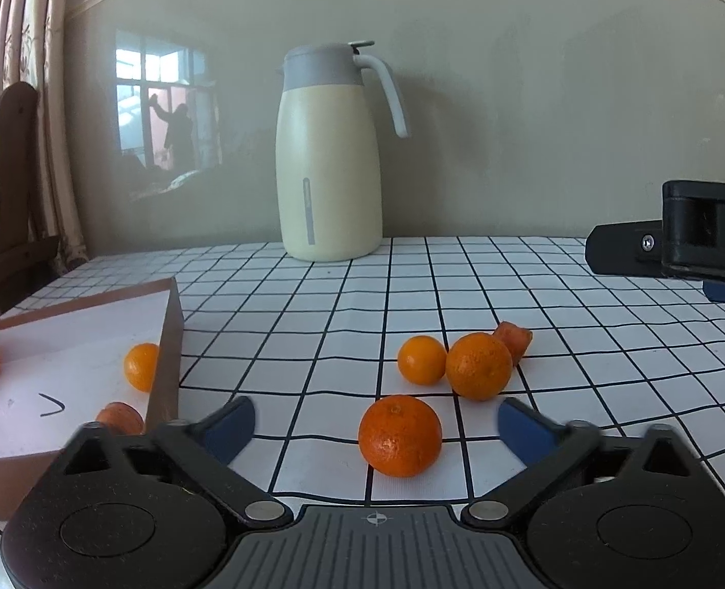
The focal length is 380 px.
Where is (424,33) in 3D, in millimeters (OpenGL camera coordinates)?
(86, 387, -465)

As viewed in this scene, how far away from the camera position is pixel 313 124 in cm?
40.7

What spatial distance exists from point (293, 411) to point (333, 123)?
1.076ft

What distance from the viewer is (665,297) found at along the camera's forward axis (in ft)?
1.046

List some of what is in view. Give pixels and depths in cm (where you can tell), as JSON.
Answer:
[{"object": "checked tablecloth", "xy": [607, 364], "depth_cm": 23.0}, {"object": "box", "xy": [168, 353]}, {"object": "mandarin", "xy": [401, 435], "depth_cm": 15.8}]

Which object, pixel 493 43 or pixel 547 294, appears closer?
pixel 547 294

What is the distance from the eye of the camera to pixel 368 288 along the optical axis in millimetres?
386

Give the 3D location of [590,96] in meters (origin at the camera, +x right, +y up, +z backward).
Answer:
(0.355, 0.318, -0.464)

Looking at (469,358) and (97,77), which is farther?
(97,77)

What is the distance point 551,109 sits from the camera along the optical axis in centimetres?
48.3

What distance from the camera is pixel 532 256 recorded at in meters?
0.448

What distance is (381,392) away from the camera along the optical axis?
231mm

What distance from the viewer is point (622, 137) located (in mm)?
479

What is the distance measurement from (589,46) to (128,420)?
2.361 feet

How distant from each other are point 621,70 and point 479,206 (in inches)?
14.05

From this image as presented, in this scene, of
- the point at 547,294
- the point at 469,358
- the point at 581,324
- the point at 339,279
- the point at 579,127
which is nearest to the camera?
the point at 469,358

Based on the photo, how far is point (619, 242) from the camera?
0.113 m

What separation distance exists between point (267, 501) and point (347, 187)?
1.339 ft
